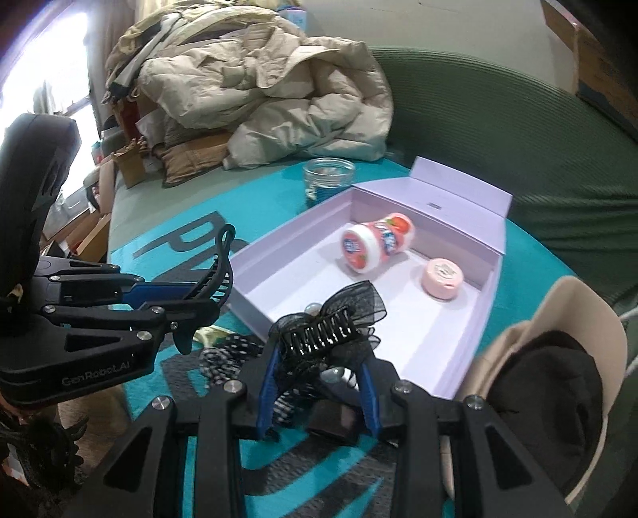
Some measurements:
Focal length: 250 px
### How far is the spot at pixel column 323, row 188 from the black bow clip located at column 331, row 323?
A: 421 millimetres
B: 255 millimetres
B: 255 millimetres

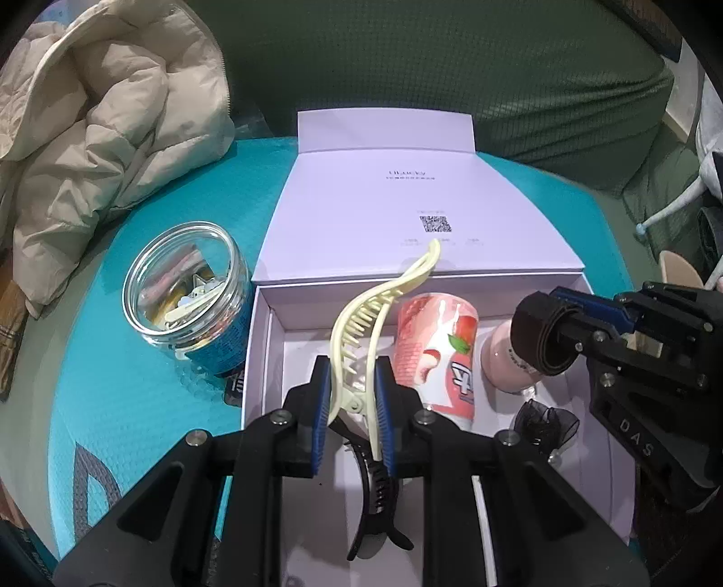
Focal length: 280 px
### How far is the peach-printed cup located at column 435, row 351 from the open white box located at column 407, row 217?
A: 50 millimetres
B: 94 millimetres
B: 94 millimetres

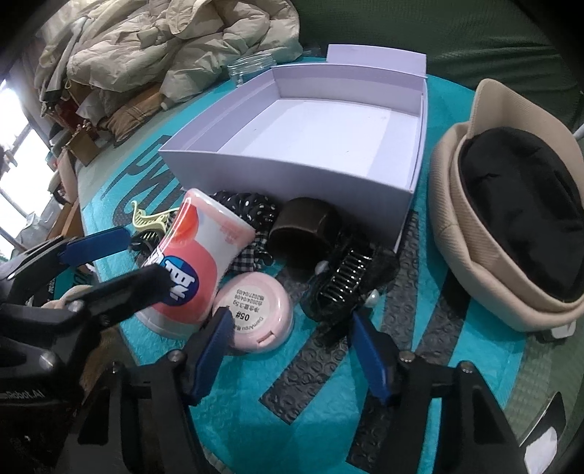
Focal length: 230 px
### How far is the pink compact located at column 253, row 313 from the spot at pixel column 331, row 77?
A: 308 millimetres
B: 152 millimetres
A: 308 millimetres

